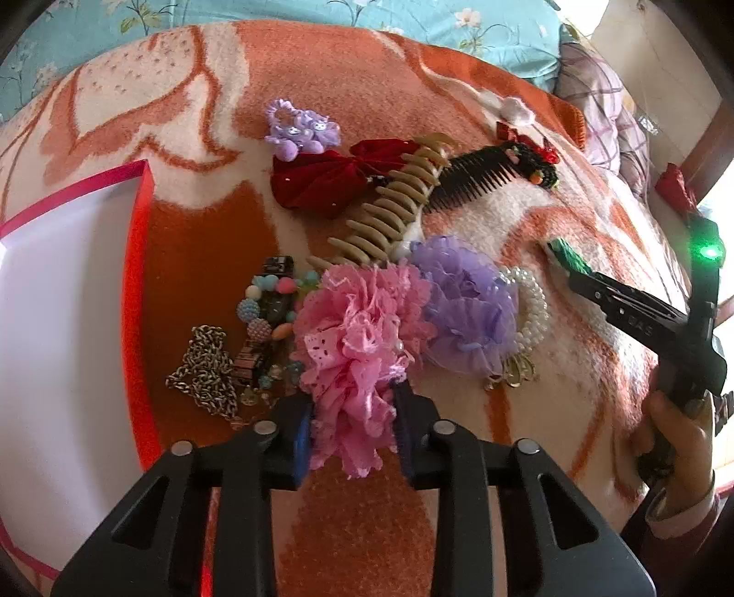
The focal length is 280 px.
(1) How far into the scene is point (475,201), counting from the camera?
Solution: 21.3 cm
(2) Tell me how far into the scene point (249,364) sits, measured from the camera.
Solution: 14.3 cm
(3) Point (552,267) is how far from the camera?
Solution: 20.5 cm
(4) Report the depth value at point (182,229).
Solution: 18.0 cm
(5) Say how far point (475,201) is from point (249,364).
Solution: 21.0 cm
